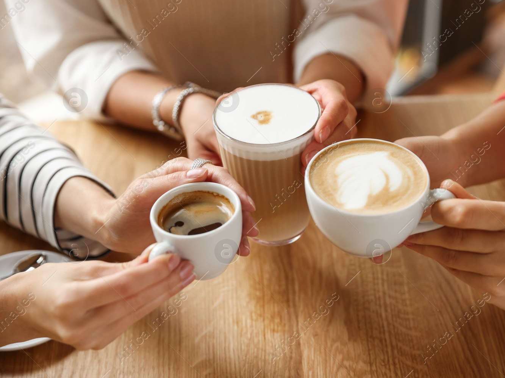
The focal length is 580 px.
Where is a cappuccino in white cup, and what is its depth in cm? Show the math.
Position in the image: (369, 195)
Edges: (305, 183), (453, 198)
Size in the image = √((453 − 305)² + (198 − 183)²) = 149 px
True size ≈ 10.8 cm
Depth = focal length × true size ÷ size in the image = 580 × 10.8 ÷ 149 = 42.0 cm
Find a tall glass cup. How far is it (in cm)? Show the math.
Position in the image: (268, 154)
Edges: (259, 85), (282, 243)
Size in the image = √((282 − 259)² + (243 − 85)²) = 160 px
True size ≈ 13.2 cm
Depth = focal length × true size ÷ size in the image = 580 × 13.2 ÷ 160 = 47.9 cm
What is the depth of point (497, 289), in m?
0.44
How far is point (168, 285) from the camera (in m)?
0.40
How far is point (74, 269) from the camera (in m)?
0.41
